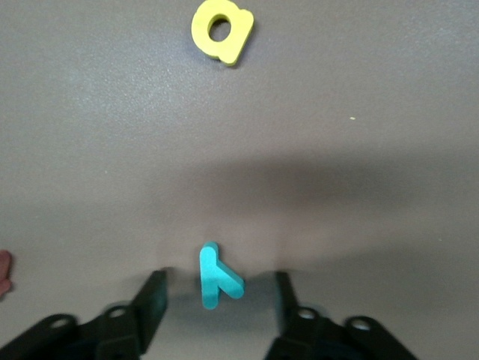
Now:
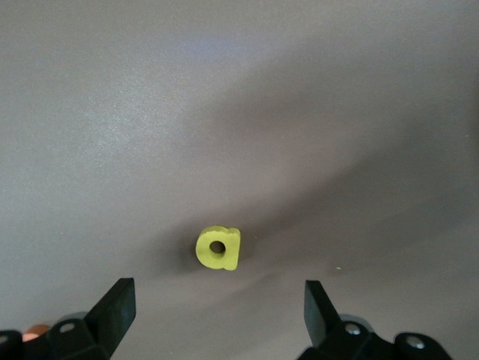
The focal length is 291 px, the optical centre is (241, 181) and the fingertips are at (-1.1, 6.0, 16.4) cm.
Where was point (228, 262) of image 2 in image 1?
[227, 50]
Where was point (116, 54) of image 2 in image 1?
out of view
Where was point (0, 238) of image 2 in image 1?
out of view
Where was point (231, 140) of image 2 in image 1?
out of view
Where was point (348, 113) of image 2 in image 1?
out of view
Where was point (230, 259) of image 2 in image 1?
[230, 47]
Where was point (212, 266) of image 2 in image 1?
[205, 49]
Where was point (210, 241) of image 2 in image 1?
[215, 12]
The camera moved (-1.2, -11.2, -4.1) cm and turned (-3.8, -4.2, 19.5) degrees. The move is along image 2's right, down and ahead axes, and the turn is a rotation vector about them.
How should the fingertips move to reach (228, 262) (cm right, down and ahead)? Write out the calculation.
Same point in image 1: (227, 50)
Lens distortion: small
With the camera's turn undone = (227, 50) rotated by (3.8, 4.2, -19.5) degrees = (201, 36)
Shift in y = 36 - 262 = -226 px
Pixels from centre = 36 - 181 = -145 px
Depth = (focal length · move down - pixels from centre · move ahead) / shift = (291 · (-11.2) - (-145) · (-4.1)) / (-226) = (-3259.2 - 594.5) / (-226) = -3853.7 / (-226) = 17.1 cm
Right of the camera = (x - centre x) · depth / focal length = (228 - 241) · 17.1 / 291 = -0.8 cm
Down from the camera = (y - centre y) · depth / focal length = (262 - 181) · 17.1 / 291 = 4.8 cm
From the fingertips = (right, down, depth) - fingertips = (-0.8, 4.8, 17.1) - (-1.1, 6.0, 16.4) = (0.3, -1.2, 0.7) cm
If I closed now, would that point be between the fingertips? maybe
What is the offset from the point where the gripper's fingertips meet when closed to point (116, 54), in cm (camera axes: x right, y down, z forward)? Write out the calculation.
Same point in image 1: out of view, so can't triangulate
Estimated depth ≈ 15.1 cm
Right of the camera ≈ -6.6 cm
Down from the camera ≈ -6.7 cm
From the fingertips = (right, down, depth) - fingertips = (-6.6, -6.7, 15.1) - (-1.1, 6.0, 16.4) = (-5.5, -12.7, -1.3) cm
If I closed now, would that point be between the fingertips? no
